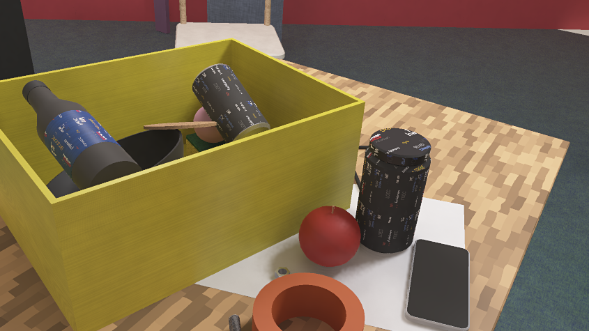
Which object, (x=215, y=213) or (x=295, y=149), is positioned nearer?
(x=215, y=213)

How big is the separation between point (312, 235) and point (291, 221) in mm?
72

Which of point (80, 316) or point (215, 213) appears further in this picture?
point (215, 213)

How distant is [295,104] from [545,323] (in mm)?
1247

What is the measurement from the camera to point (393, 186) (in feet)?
2.110

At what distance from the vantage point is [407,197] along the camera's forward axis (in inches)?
25.68

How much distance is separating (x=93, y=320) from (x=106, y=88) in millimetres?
353

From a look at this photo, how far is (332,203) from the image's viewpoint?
2.465 ft

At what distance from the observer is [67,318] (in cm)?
56.6

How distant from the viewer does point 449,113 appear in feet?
3.615

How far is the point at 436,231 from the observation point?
75.3 cm

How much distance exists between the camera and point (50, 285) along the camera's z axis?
587 mm

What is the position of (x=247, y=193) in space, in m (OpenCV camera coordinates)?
(-0.054, 0.033, 0.626)

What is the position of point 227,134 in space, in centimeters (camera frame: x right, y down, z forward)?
(-9.3, -4.3, 74.7)

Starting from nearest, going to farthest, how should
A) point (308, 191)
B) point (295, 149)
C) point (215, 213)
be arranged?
point (215, 213) < point (295, 149) < point (308, 191)

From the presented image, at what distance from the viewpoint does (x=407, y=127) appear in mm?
1033

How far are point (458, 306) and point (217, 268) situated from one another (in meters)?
0.287
